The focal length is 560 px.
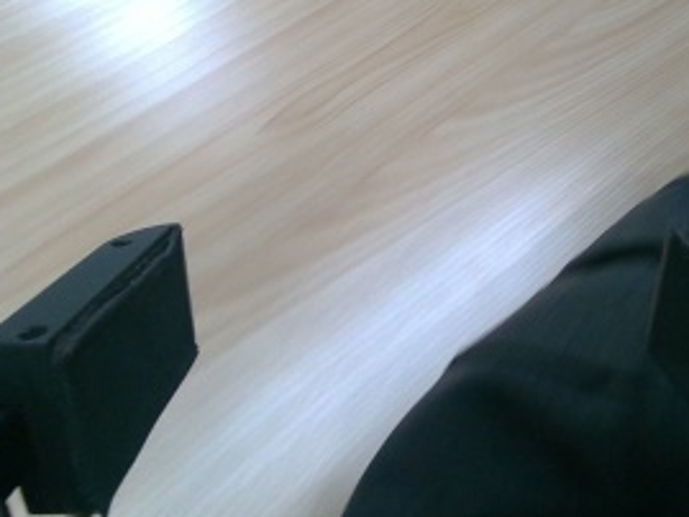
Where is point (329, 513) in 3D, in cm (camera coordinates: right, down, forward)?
(-0.5, 8.4, 18.4)

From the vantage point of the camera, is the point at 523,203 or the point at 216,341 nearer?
the point at 216,341

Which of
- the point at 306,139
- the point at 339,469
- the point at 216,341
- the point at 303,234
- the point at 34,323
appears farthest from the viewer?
the point at 306,139

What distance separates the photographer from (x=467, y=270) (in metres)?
0.22

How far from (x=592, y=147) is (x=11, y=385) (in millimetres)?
248

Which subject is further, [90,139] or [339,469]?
[90,139]

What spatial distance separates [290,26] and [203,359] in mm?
183

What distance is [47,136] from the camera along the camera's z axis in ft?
0.88

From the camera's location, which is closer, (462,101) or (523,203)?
(523,203)

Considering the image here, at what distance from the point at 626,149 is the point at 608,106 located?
0.03 m

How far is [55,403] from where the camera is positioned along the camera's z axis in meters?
0.07

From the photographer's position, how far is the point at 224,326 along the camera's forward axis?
0.22 metres

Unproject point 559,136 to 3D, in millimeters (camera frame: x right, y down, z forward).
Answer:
(102, -57, 255)

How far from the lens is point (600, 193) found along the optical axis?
0.24 metres

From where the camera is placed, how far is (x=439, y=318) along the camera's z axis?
21.5cm

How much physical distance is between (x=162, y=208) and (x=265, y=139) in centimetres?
5.6

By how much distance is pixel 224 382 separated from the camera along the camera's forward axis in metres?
0.21

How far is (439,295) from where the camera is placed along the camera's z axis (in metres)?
0.22

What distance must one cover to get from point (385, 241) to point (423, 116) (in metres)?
0.07

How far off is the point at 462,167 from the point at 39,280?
18.3 cm

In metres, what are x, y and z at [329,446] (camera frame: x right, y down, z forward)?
(-0.005, 0.066, 0.194)

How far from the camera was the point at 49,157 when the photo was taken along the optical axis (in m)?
0.26

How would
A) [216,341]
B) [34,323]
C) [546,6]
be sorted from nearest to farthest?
[34,323] < [216,341] < [546,6]
